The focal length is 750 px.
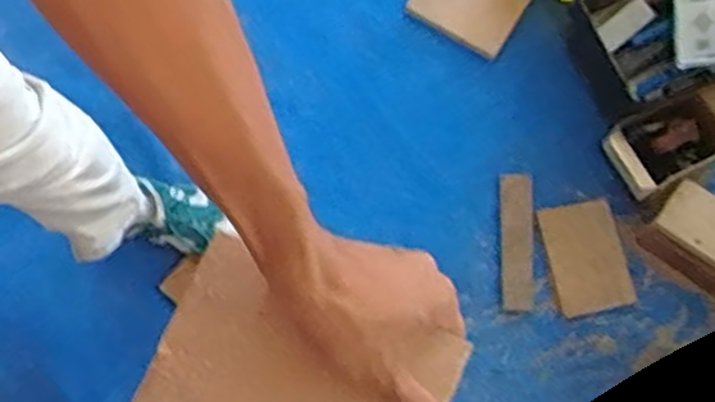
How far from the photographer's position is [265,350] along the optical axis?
427 millimetres

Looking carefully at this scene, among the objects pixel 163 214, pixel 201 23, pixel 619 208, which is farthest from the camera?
pixel 619 208

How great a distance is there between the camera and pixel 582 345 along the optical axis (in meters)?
1.170

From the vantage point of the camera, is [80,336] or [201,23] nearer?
[201,23]

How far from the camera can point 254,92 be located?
33.9cm

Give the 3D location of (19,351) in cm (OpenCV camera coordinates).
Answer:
(-51.9, 23.2, 115.0)

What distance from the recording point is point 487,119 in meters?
1.252

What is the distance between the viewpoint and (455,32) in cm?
127.2

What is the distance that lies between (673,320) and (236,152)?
104.8 cm

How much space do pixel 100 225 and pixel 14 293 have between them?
0.325 m

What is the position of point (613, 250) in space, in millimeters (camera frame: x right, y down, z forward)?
(402, 78, 1176)

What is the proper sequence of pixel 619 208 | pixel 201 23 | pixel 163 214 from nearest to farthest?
pixel 201 23 → pixel 163 214 → pixel 619 208

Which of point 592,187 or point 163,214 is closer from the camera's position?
point 163,214

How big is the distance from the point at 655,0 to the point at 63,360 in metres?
1.066

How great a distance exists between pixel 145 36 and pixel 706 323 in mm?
1125

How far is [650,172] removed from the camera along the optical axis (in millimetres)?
1165

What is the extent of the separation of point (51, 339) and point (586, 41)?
3.123 feet

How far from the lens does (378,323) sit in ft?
1.294

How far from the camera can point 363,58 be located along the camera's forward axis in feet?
4.231

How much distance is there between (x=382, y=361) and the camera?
1.306 feet

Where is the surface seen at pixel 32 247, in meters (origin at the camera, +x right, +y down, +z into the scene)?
(-0.510, 0.073, 1.174)

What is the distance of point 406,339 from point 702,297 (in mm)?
954
